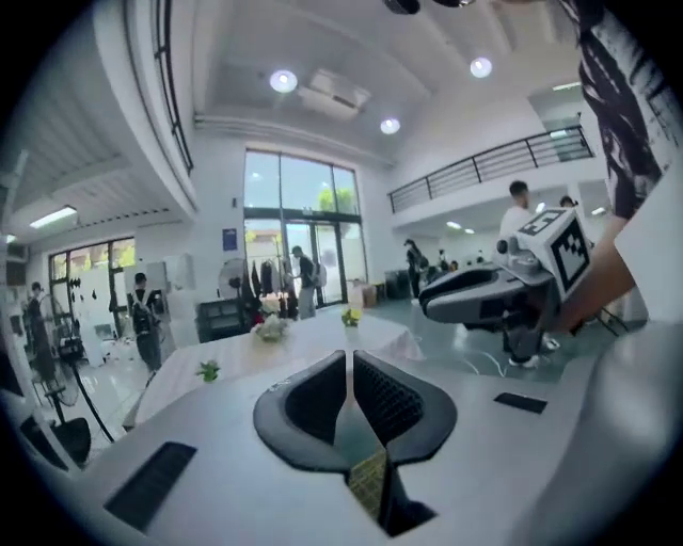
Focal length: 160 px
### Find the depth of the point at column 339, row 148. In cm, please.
roughly 453.9 cm

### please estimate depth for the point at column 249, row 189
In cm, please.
roughly 347.4 cm

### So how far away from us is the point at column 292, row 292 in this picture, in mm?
roughly 3580 mm

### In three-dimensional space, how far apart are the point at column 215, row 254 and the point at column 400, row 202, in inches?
roughly 232.3 in

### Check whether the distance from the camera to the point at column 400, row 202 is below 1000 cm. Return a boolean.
true

